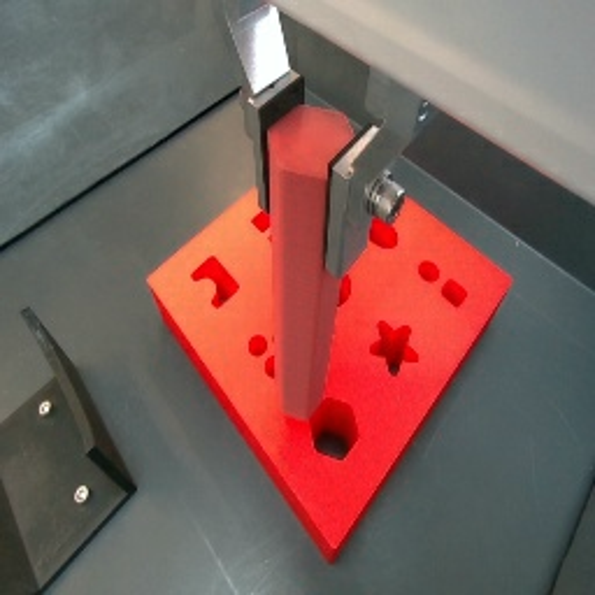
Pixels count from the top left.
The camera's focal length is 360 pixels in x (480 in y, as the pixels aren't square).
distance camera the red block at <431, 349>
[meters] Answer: Approximately 0.278 m
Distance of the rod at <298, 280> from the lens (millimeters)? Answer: Approximately 150 mm
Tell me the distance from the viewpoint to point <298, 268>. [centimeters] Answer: Approximately 14.5 cm
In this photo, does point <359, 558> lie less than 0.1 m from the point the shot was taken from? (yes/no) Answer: No
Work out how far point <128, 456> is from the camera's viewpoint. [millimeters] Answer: Approximately 298 mm
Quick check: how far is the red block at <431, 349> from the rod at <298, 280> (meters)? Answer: Approximately 0.170 m
